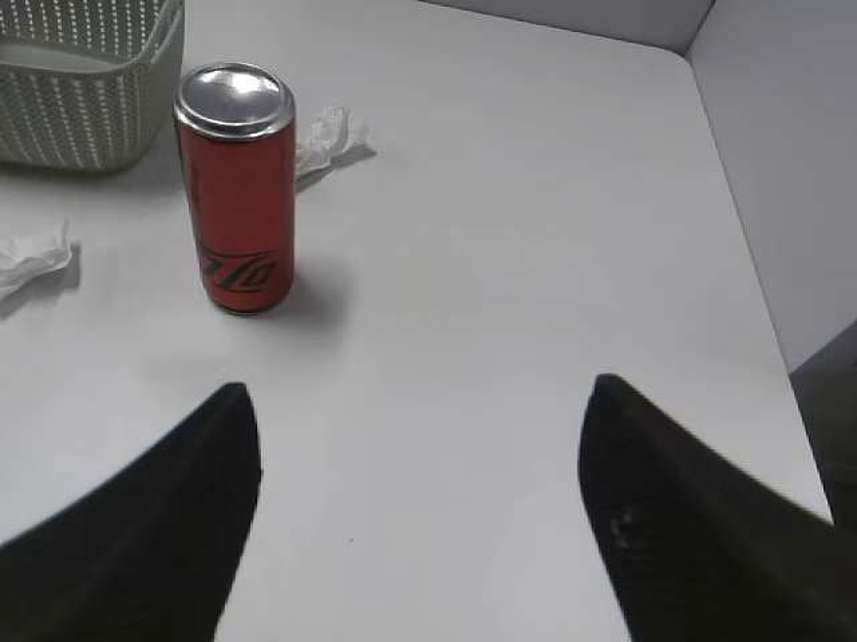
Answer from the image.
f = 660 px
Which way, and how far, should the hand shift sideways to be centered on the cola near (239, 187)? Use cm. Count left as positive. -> +8.4
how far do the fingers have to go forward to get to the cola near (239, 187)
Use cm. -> 20.9
